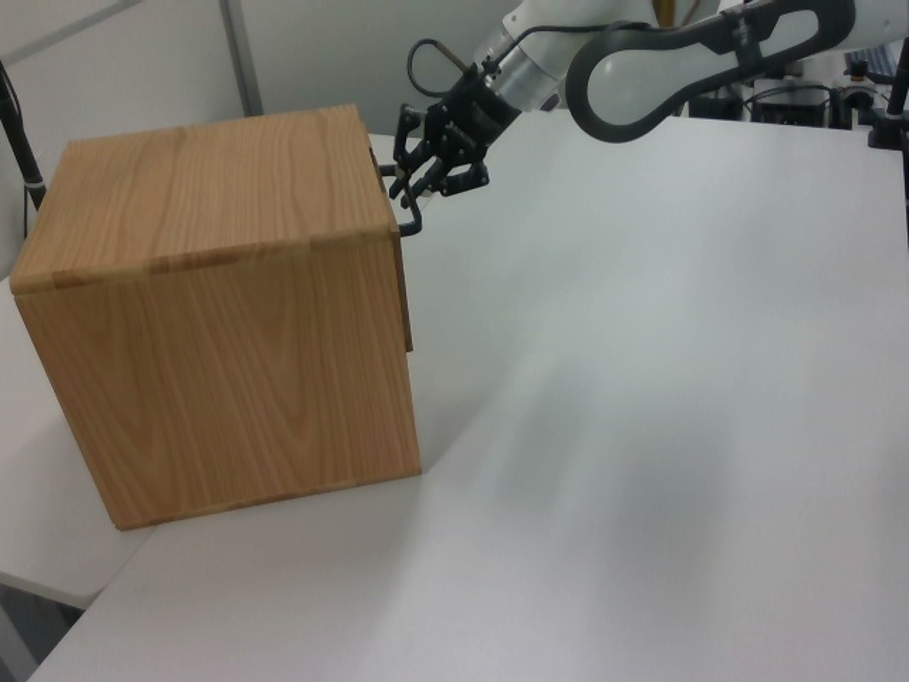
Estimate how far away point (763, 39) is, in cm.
77.1
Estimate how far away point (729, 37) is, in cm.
77.4
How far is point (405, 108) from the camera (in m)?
0.96
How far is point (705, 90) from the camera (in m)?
0.79
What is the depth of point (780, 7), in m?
0.76
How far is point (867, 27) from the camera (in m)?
0.79
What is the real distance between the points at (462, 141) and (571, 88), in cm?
17.8
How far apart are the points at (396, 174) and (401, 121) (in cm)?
6.9
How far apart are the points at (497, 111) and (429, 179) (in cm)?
12.1
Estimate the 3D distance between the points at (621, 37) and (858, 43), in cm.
22.2
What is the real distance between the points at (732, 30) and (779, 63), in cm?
5.3
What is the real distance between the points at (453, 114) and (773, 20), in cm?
32.9
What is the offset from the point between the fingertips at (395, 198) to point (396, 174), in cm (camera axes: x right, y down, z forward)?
0.3, -2.4, -2.4
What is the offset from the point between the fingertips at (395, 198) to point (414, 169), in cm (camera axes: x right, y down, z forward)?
2.4, -2.6, -3.6
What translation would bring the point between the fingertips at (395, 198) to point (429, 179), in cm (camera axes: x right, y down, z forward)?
4.1, -1.7, -2.8
